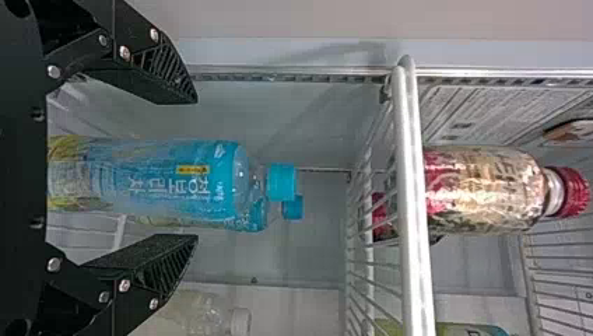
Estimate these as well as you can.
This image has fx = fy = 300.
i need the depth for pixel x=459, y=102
Roughly 28.2 cm.
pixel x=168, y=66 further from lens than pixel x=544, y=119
nope
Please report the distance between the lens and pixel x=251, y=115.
About 32.4 cm from the camera.
